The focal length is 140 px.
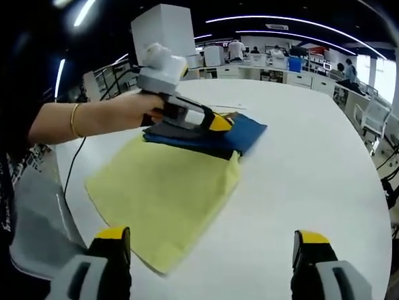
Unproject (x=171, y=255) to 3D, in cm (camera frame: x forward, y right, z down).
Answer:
(14.0, -3.7, 12.9)

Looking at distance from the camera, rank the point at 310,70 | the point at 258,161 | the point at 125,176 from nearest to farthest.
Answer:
the point at 258,161 < the point at 125,176 < the point at 310,70

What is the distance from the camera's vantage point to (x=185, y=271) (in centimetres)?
12.5

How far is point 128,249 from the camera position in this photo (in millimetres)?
76

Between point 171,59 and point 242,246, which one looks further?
point 171,59

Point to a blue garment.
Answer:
(245,131)

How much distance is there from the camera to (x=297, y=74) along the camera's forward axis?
1525 mm

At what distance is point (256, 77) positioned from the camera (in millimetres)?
3861

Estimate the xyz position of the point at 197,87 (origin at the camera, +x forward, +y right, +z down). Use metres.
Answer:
(0.855, -0.013, -0.396)

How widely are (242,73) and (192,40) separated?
5.664 feet

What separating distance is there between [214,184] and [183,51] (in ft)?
11.02

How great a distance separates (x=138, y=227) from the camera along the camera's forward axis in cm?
18.0

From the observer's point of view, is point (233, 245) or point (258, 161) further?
point (258, 161)

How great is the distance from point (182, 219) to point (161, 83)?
0.19 meters

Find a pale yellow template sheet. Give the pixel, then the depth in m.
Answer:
(164, 187), 0.239 m

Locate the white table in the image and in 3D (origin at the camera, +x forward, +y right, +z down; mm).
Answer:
(310, 167), at (215, 213, 28)

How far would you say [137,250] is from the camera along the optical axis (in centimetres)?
14.9

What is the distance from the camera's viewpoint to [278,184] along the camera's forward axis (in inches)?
7.96

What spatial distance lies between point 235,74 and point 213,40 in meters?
4.17

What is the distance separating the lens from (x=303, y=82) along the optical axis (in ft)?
5.00
